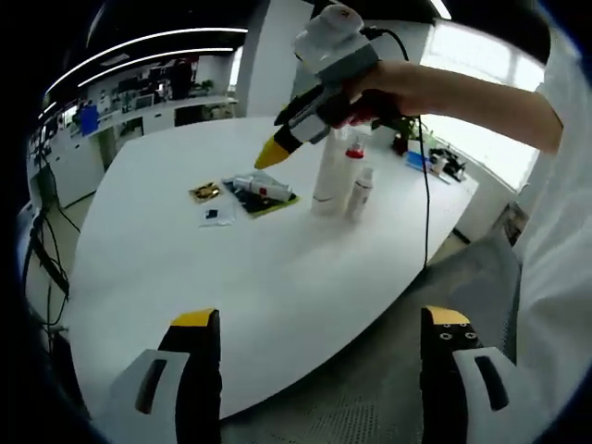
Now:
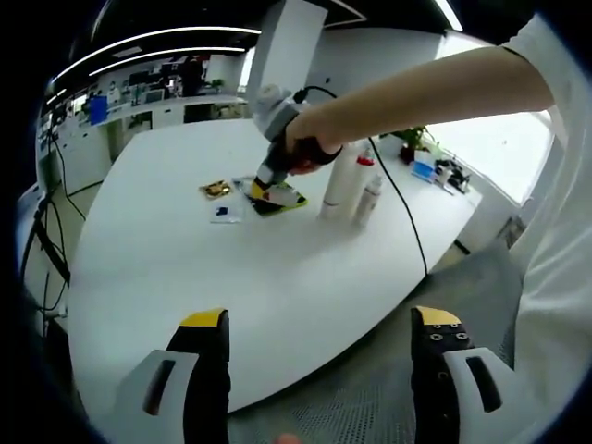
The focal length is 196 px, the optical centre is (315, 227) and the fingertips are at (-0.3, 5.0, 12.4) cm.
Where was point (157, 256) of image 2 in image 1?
[151, 263]
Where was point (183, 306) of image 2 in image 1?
[177, 308]
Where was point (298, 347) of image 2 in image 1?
[293, 347]
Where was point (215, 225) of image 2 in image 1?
[206, 228]
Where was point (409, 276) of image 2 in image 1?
[407, 268]
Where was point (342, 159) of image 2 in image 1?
[329, 153]
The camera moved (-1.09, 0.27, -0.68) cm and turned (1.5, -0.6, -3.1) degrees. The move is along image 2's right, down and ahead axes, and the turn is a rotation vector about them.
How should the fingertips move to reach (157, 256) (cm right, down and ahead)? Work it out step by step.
In image 1: (151, 263)
Lens distortion: too large to triangulate
Depth by eye ≈ 22.1 cm
Right of the camera ≈ -23.7 cm
Down from the camera ≈ 4.4 cm
From the fingertips = (right, down, depth) − fingertips = (-23.7, 4.4, 22.1) − (-0.3, 5.0, 12.4) = (-23.4, -0.6, 9.7) cm
Would closing now pinch that exact spot? no
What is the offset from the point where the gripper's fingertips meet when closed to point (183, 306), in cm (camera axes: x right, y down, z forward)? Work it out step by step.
In image 1: (177, 308)
Lens distortion: too large to triangulate
Depth by eye ≈ 18.5 cm
Right of the camera ≈ -16.1 cm
Down from the camera ≈ 9.7 cm
From the fingertips = (right, down, depth) − fingertips = (-16.1, 9.7, 18.5) − (-0.3, 5.0, 12.4) = (-15.8, 4.7, 6.1) cm
Would closing now pinch that exact spot? no
